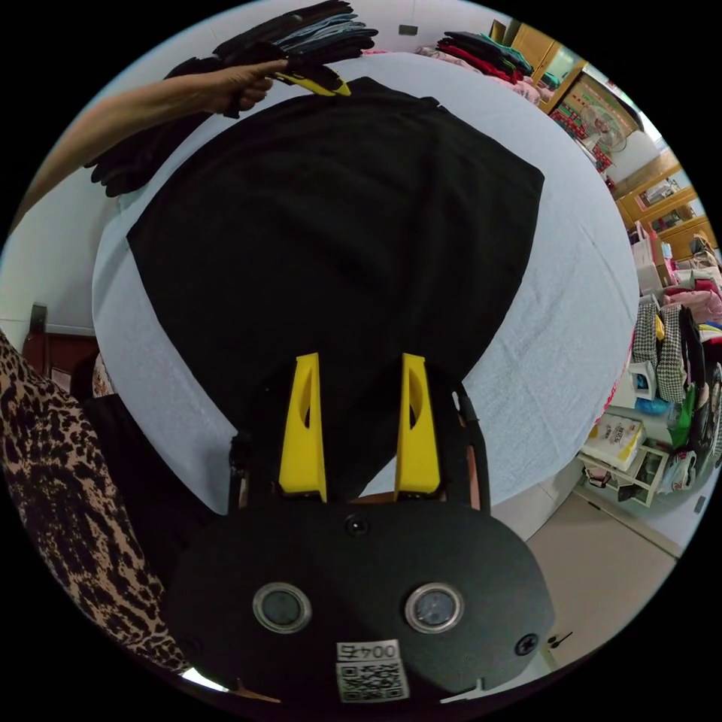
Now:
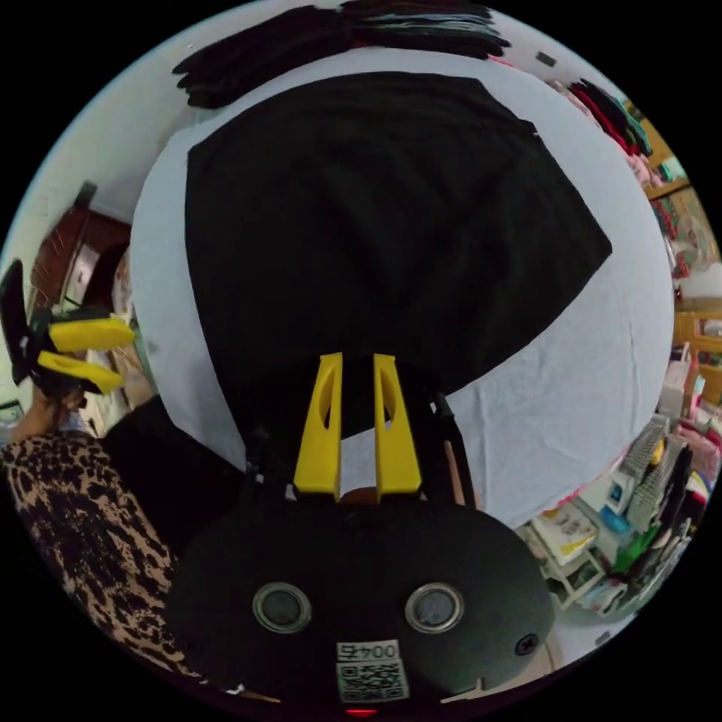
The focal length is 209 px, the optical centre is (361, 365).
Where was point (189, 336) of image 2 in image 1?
[199, 414]
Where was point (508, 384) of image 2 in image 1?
[522, 323]
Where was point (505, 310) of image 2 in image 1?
[490, 262]
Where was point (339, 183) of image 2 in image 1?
[299, 206]
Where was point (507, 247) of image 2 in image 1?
[467, 209]
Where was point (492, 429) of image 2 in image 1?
[527, 367]
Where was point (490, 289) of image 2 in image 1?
[472, 250]
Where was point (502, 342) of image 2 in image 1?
[501, 289]
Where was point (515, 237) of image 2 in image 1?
[469, 198]
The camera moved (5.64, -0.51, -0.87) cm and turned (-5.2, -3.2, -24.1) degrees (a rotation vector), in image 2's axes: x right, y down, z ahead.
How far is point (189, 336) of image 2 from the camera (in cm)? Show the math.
Match in image 1: (199, 414)
Lens distortion: too large to triangulate
Estimated depth ≈ 28.5 cm
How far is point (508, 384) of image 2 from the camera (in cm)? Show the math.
Match in image 1: (522, 323)
Lens distortion: too large to triangulate
Estimated depth ≈ 24.1 cm
